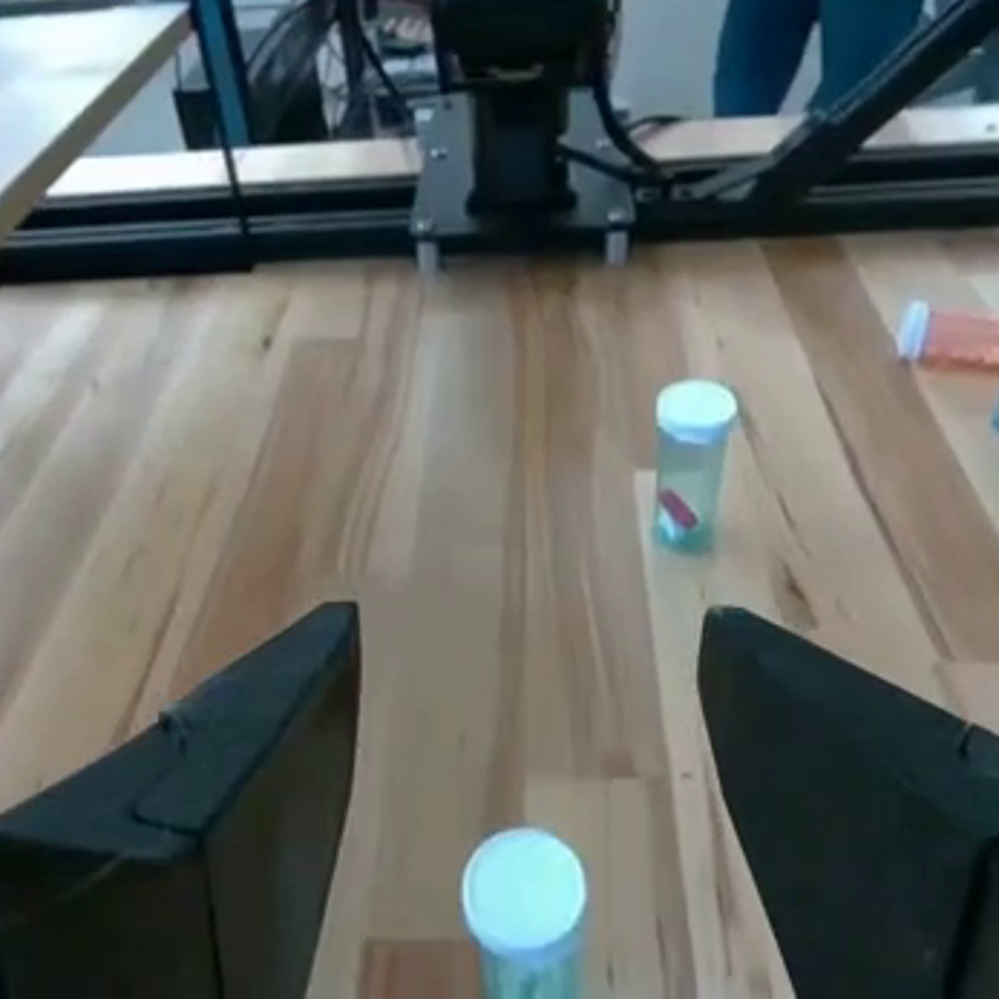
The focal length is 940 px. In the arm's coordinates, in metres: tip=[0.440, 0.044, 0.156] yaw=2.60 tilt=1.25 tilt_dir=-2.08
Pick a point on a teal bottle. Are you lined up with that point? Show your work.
Teal bottle: pixel (525, 902)
Spot straight below the gripper: below the picture
Gap right in the picture ≈ -0.008 m
Gap up in the picture ≈ 0.025 m
Picture right, in the arm's axes = (cos(yaw), sin(yaw)) = (cos(2.60), sin(2.60)) = (-0.857, 0.516)
Picture up, in the arm's axes = (-sin(yaw), cos(yaw)) = (-0.516, -0.857)
Move = gap right * picture right + gap up * picture up = -0.008 * (-0.857, 0.516) + 0.025 * (-0.516, -0.857) = (-0.006, -0.026) m
Goal = tip + move = (0.440, 0.044) + (-0.006, -0.026) = (0.434, 0.018) m
Length of the move = sqrt((-0.006)^2 + (-0.026)^2) = 0.027 m
Lined up (within 0.02 m)? 0.027 >= 0.02, so no
